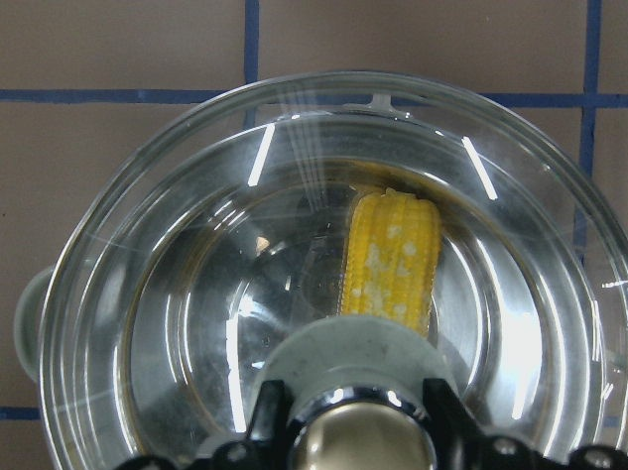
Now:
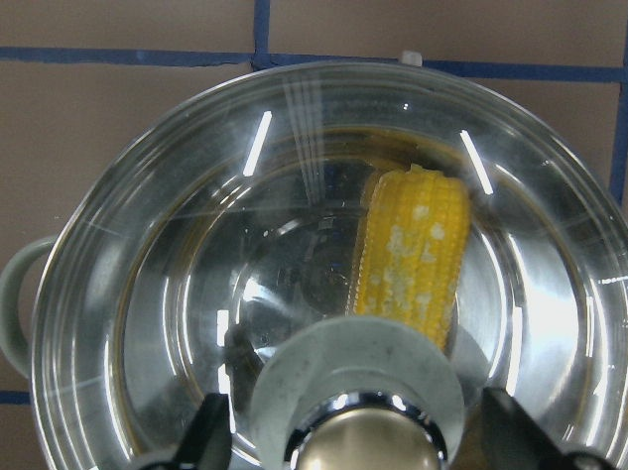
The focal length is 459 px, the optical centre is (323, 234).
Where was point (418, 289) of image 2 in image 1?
[394, 300]
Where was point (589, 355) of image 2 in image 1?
[549, 359]
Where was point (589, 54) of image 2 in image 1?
[552, 81]
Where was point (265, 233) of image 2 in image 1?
[257, 254]
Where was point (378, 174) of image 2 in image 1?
[360, 196]
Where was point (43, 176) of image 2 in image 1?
[53, 207]
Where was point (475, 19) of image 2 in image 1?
[446, 53]
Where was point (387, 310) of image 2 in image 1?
hidden
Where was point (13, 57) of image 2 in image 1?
[25, 99]
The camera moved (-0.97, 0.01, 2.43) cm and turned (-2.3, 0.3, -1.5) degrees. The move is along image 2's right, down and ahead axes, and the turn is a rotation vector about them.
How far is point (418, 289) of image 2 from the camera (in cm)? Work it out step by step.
Match in image 1: (394, 300)
Lens distortion: small
Corrected for the turn = (394, 300) rotated by (2.3, -0.3, 1.5) degrees = (390, 283)
Disparity in x = 390 - 418 = -28 px
Pixels from centre = 390 - 323 = 67 px
Depth = (focal length · move right - pixels from centre · move ahead) / disparity = (459 · (-0.97) - 67 · 2.43) / (-28) = (-445.23 - 162.81) / (-28) = -608.04 / (-28) = 21.7 cm
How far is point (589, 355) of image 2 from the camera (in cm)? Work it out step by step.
Match in image 1: (549, 359)
Lens distortion: small
Corrected for the turn = (549, 359) rotated by (2.3, -0.3, 1.5) degrees = (541, 345)
Disparity in x = 541 - 589 = -48 px
Pixels from centre = 541 - 323 = 218 px
Depth = (focal length · move right - pixels from centre · move ahead) / disparity = (459 · (-0.97) - 218 · 2.43) / (-48) = (-445.23 - 529.74) / (-48) = -974.97 / (-48) = 20.3 cm
